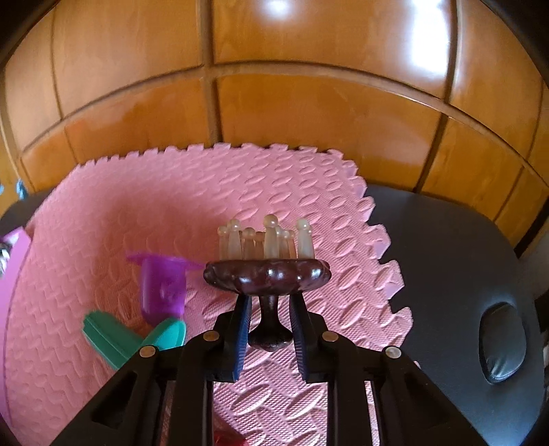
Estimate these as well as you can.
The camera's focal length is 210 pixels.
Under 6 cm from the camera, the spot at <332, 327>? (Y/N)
N.
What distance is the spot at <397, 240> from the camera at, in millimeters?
It's roughly 198 mm from the lens.
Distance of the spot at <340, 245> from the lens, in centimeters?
I'd estimate 18.0 cm.
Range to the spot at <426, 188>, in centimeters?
Looks like 33.1 cm.
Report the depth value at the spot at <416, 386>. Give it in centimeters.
4.5 cm.
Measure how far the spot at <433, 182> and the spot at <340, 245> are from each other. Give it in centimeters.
My estimate is 32.1 cm.
